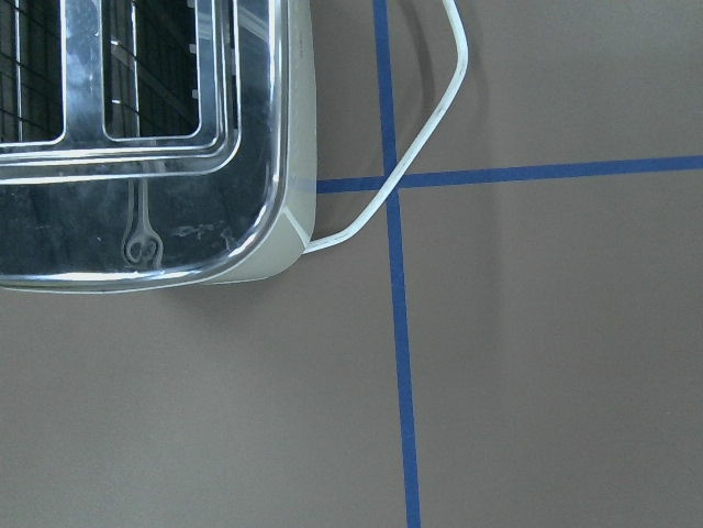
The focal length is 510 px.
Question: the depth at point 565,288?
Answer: 37.3 centimetres.

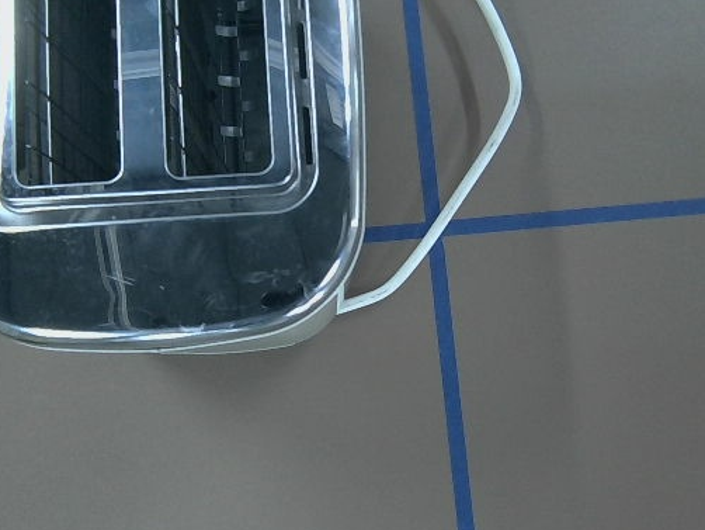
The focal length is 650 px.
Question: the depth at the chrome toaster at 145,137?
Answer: 22.4 centimetres.

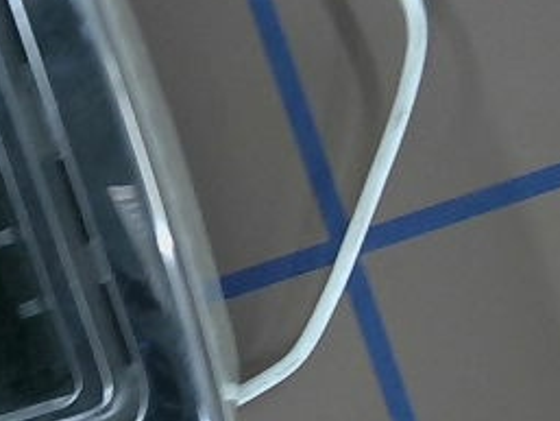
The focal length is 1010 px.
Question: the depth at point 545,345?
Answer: 42.3 centimetres.

